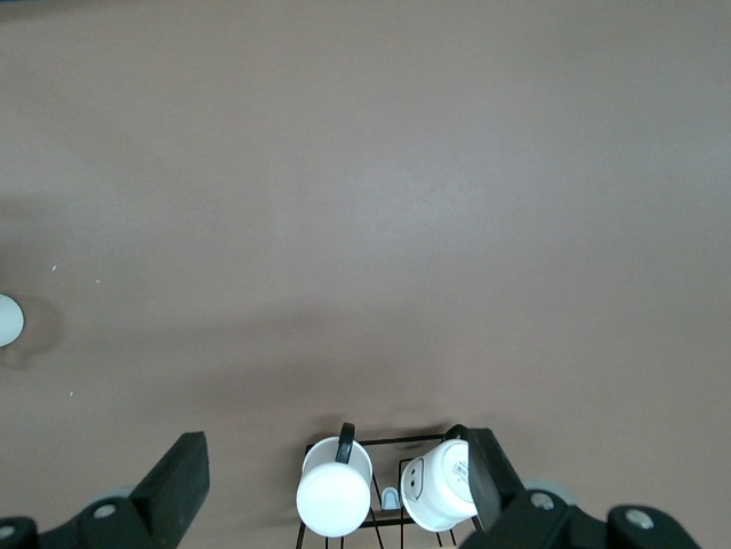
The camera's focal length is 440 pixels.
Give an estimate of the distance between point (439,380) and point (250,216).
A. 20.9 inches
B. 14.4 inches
B.
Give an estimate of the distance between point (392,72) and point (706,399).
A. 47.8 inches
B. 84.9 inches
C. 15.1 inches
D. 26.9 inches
D.
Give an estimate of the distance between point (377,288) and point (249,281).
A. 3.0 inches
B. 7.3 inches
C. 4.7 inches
B.
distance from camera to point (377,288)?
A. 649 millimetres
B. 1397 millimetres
A.
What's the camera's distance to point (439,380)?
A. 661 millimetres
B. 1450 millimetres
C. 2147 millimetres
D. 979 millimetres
A.
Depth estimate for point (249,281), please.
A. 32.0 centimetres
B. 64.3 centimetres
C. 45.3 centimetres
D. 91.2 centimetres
B.
